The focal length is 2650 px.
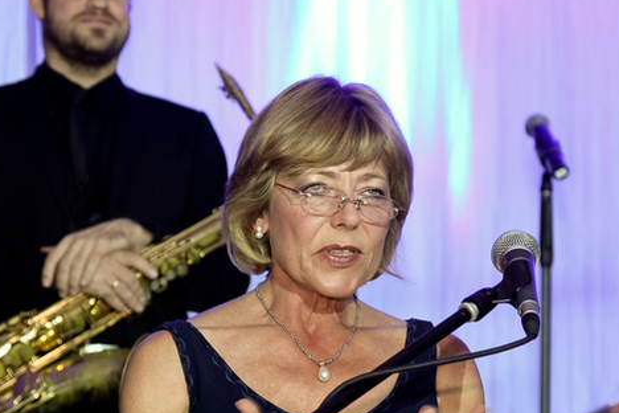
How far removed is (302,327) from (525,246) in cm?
117

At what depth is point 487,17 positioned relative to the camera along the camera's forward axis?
945 cm

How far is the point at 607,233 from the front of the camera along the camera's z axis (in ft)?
31.0

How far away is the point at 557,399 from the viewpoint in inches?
365

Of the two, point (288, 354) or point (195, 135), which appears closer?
point (288, 354)

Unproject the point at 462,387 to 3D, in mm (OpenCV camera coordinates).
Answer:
(244, 289, 4225)

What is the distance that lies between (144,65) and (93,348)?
104 inches

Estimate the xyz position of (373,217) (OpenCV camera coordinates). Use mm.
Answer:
(97, 17, 4020)

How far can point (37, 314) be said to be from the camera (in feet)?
21.3

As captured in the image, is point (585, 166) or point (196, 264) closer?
point (196, 264)

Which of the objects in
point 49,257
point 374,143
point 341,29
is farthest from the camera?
point 341,29

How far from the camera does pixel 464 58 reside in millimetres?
9365

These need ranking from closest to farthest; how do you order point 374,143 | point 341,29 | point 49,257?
1. point 374,143
2. point 49,257
3. point 341,29

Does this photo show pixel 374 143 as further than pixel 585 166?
No

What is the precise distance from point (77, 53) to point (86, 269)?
1.07 metres

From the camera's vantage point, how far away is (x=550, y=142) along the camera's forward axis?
23.0 ft

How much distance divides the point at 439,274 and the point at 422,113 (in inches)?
22.5

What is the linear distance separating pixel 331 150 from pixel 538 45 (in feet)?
18.2

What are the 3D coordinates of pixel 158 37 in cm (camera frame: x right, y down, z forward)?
(-51, -57, 900)

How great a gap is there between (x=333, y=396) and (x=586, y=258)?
6773 millimetres

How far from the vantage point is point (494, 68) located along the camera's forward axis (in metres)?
9.40

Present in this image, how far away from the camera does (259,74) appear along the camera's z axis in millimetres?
9040

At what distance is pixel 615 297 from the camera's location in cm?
942
